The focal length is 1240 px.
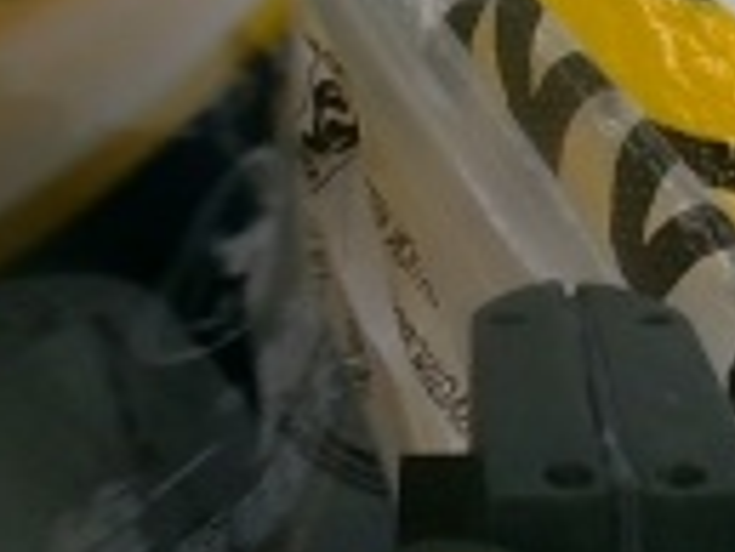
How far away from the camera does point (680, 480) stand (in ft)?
0.27

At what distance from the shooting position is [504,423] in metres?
0.09

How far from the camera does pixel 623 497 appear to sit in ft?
0.26

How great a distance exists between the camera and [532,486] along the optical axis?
80 mm

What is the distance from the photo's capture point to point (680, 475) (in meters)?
0.08

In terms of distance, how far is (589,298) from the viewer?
11.3 cm
